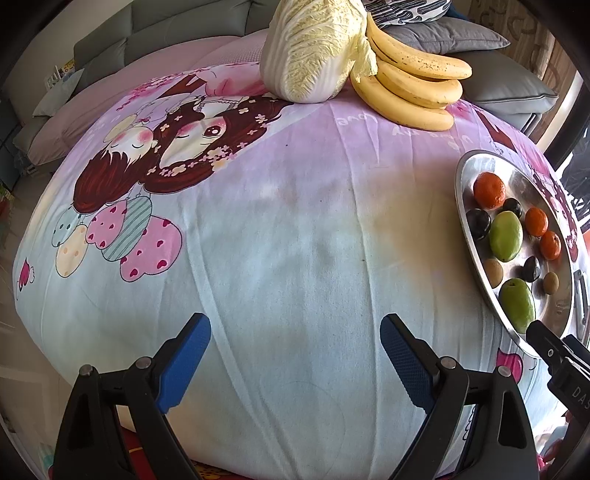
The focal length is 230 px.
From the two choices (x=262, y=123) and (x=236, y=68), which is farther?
(x=236, y=68)

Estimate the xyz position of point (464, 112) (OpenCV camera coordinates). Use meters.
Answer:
(0.318, -0.263, 0.267)

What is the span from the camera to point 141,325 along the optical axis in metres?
0.14

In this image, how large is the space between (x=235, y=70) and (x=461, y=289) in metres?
0.48

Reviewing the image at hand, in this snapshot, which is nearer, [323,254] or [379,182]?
[323,254]

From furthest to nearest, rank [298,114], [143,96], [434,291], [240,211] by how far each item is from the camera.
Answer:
[143,96], [298,114], [240,211], [434,291]

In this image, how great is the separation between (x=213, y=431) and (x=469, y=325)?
0.663ft

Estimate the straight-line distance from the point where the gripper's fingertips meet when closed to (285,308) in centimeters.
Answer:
1.7

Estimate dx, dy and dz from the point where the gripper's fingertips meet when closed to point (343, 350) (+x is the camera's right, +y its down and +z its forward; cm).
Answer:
(3.2, 2.7, 0.2)

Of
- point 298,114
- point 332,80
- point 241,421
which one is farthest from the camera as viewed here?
point 298,114

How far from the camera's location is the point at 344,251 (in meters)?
0.16

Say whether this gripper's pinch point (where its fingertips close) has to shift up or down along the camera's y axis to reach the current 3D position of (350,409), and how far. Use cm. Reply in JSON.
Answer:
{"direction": "down", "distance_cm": 6.3}

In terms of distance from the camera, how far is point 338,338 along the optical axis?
13.6cm

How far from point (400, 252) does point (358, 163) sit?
0.315 ft

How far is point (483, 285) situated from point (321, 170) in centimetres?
16.6

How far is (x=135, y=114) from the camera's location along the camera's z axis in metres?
0.25

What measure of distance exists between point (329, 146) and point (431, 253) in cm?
14.1

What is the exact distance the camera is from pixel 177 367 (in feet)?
0.24

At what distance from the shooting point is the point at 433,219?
0.568 ft

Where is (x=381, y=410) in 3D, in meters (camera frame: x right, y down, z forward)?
(0.057, 0.101, 0.114)

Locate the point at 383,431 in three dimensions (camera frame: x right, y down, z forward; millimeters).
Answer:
(59, 117, 106)

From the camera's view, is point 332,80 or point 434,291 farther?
point 332,80

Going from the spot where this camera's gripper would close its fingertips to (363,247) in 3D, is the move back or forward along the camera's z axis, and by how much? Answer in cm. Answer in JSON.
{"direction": "forward", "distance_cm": 3.3}

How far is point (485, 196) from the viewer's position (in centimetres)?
16.4

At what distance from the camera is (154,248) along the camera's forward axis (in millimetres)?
166

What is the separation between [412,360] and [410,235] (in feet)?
0.39

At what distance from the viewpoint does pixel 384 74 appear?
19.2 cm
